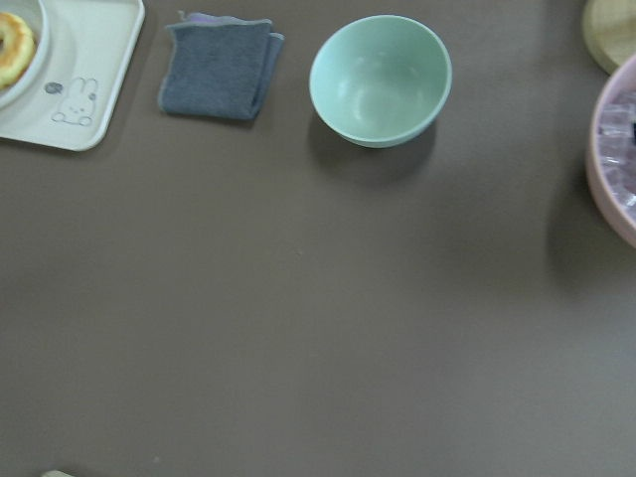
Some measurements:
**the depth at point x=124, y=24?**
59.0cm

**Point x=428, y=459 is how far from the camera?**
40.9cm

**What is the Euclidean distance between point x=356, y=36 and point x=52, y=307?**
44.7cm

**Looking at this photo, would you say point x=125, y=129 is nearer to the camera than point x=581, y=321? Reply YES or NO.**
NO

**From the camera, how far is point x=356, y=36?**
47.0cm

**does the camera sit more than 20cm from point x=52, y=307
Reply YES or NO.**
YES

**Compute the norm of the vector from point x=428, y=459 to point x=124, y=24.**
61.4cm

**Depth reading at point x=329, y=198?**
48.4cm

